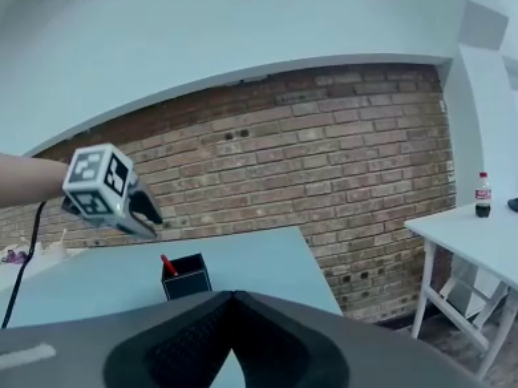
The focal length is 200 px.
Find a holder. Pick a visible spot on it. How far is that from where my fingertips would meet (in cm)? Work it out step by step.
Where the fingertips would meet: pixel (220, 290), depth ≈ 10.7 cm
Holder: pixel (189, 279), depth ≈ 33.7 cm
Forward = object depth - fingertip depth = 33.7 - 10.7 = 23.0 cm
Right of the fingertips ≈ -7.1 cm
Down from the fingertips ≈ 9.6 cm
Total distance = √(forward² + right² + down²) = √(23.0² + (-7.1)² + 9.6²) = 25.9 cm
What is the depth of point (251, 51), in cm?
64.2
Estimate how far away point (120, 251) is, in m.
0.880
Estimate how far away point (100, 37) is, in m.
0.716
